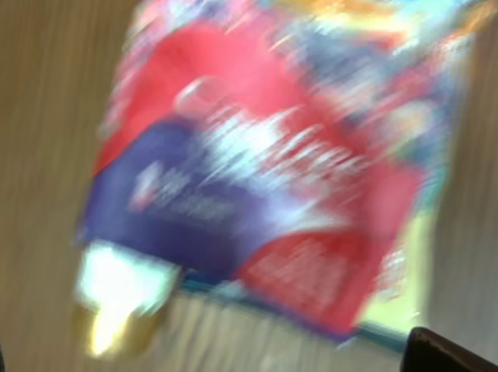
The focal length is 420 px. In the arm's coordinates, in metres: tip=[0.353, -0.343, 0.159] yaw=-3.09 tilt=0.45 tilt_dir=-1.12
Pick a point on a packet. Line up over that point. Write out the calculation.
Packet: at (273, 162)
Where the gripper would land: (236, 278)
Gap right in the image ≈ 0.015 m
Gap up in the image ≈ 0.050 m
Image right, in the arm's axes = (cos(yaw), sin(yaw)) = (cos(-3.09), sin(-3.09)) = (-0.999, -0.052)
Image up, in the arm's axes = (-sin(yaw), cos(yaw)) = (0.052, -0.999)
Move = gap right · image right + gap up · image up = 0.015 · (-0.999, -0.052) + 0.050 · (0.052, -0.999) = (-0.012, -0.051) m
Goal = tip + move = (0.353, -0.343) + (-0.012, -0.051) = (0.341, -0.394) m
Length of the move = √((-0.012)² + (-0.051)²) = 0.052 m
Lined up already (within 0.02 m)? 0.052 ≥ 0.02, so no
